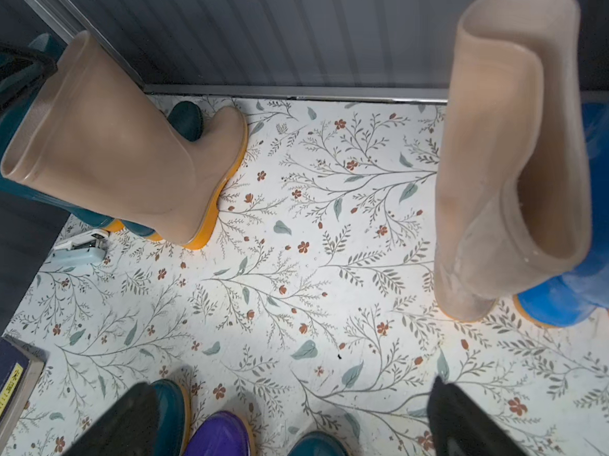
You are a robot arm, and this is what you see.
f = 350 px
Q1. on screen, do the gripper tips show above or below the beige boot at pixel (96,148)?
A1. In the image, the gripper tips are below the beige boot at pixel (96,148).

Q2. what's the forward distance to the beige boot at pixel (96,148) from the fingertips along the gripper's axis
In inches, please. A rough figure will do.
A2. The approach depth from the fingertips to the beige boot at pixel (96,148) is about 12 inches.

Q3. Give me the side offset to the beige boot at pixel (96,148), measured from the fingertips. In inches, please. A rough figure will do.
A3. The arm's lateral step to align the jaws with the beige boot at pixel (96,148) is 9 inches left.

